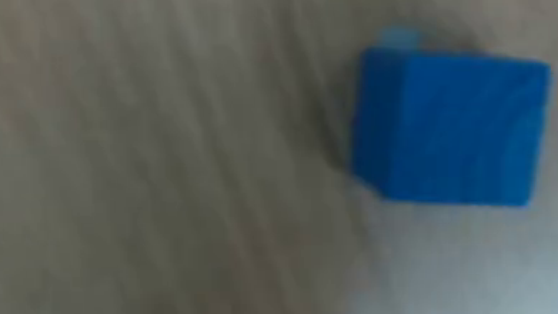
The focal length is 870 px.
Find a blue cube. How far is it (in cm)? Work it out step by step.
Position in the image: (450, 124)
Opposite edges: (356, 118), (540, 138)
Size in pixels = √((540 − 356)² + (138 − 118)²) = 185 px
Real size ≈ 3.3 cm
Depth = focal length × real size / size in pixels = 870 × 3.3 / 185 = 15.5 cm
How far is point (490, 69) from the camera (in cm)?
14.4
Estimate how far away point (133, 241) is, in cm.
17.9
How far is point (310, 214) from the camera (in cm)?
17.8
